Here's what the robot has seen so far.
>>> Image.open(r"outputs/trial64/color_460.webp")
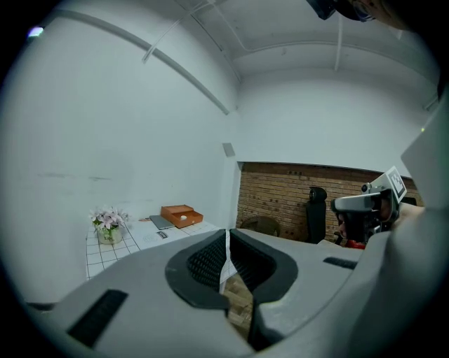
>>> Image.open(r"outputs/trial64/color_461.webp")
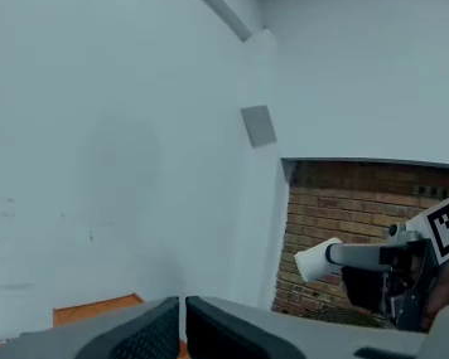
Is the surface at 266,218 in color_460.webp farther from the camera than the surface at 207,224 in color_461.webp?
yes

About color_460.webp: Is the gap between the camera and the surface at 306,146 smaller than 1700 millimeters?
yes

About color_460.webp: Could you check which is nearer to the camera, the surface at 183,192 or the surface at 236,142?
the surface at 183,192

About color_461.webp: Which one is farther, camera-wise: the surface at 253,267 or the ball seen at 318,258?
the surface at 253,267

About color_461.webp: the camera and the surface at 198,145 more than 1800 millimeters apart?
no

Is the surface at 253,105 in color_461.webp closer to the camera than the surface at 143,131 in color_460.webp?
no

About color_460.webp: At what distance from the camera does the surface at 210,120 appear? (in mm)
about 1234 millimeters

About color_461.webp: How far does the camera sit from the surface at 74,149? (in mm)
about 377 millimeters

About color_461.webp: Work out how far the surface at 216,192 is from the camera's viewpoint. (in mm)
about 860 millimeters

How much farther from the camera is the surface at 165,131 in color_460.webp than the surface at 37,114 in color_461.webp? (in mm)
490 millimeters

